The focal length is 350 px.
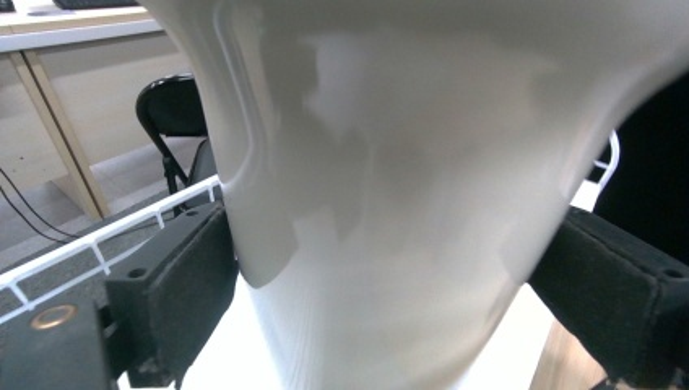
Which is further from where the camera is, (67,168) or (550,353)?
(67,168)

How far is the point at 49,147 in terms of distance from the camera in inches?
47.45

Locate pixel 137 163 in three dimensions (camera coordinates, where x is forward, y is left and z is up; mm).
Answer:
(1538, 909, 141)

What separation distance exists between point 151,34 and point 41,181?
26.01 inches

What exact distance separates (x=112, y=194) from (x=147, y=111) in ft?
3.185

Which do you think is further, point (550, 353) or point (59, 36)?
point (59, 36)

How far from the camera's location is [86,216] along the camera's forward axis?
4.602 ft

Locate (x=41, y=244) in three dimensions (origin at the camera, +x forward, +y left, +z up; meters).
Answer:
(1.281, 1.111, -0.180)

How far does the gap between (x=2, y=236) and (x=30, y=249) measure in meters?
0.120

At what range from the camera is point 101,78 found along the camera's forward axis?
49.27 inches

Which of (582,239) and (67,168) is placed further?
(67,168)

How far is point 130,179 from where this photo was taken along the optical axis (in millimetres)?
1535

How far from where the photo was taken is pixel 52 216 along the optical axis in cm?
138.0

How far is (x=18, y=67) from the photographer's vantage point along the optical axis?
1.052m

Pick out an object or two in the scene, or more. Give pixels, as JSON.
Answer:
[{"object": "cup", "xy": [390, 187]}]

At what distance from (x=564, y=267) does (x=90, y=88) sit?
5.072 ft

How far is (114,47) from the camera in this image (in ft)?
4.104

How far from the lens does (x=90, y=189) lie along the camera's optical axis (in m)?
1.349
